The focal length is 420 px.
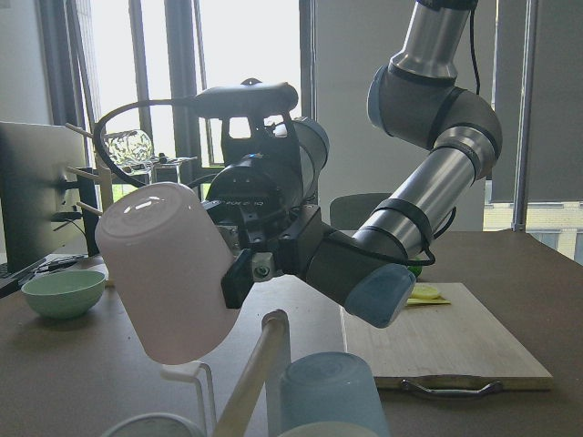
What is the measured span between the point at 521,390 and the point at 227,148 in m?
0.44

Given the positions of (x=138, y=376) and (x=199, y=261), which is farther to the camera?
(x=138, y=376)

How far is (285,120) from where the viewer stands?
1.144ft

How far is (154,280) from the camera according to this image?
230 millimetres

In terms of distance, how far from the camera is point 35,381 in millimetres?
541

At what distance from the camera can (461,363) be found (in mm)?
527

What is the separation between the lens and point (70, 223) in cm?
118.3

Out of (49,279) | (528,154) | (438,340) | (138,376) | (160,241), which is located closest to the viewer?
(160,241)

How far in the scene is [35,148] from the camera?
100.5 cm

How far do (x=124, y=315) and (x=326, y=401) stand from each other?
23.58 inches

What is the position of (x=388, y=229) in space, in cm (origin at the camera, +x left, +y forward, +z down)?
(-10.6, 46.4, 1.0)

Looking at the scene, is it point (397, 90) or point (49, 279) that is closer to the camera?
point (397, 90)

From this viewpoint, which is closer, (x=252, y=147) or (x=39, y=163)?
(x=252, y=147)

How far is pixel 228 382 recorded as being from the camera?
529mm

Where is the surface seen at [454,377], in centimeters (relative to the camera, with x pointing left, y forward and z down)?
(-19.2, 50.1, 18.5)

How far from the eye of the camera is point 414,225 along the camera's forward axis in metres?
0.47

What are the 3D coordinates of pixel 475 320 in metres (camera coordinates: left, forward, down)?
(-0.281, 0.648, 0.153)

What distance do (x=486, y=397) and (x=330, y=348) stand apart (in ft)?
0.69

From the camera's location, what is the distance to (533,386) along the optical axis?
1.618ft

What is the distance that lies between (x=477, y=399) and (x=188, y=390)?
0.34 metres

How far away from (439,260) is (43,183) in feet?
3.20

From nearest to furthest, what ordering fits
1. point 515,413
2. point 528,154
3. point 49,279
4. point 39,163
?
point 515,413, point 49,279, point 39,163, point 528,154

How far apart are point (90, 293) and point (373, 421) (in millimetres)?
637
